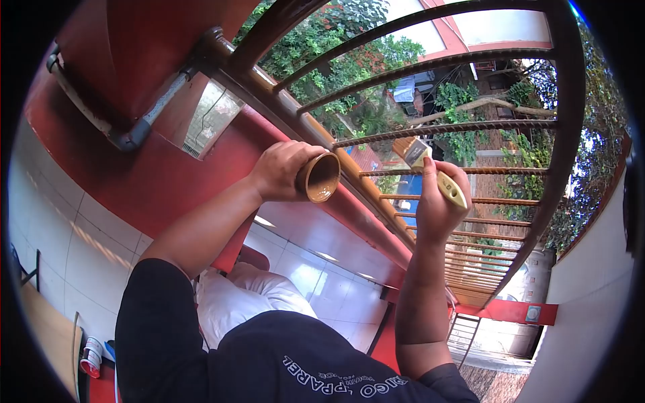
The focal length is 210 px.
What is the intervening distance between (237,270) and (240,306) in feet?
1.80

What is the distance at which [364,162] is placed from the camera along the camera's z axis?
694.5 cm

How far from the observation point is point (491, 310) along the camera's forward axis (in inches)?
77.43

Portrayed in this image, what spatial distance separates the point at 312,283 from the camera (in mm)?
2240

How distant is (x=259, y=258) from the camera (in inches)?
50.31

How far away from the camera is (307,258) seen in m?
2.09

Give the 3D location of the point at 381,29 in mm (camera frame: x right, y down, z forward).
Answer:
(61, -186, 152)

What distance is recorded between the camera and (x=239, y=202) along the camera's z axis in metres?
0.32

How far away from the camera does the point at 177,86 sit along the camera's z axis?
0.23m

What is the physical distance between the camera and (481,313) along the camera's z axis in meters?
2.00

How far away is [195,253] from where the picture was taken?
0.25 metres

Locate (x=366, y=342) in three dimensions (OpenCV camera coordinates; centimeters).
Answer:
(70.4, 222.3, 278.3)

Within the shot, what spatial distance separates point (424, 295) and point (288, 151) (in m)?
0.32

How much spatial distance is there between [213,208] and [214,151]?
0.376ft

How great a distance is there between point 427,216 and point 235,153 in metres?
0.34

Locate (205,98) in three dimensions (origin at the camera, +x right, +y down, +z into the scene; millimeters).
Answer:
(-2983, -2709, 4085)
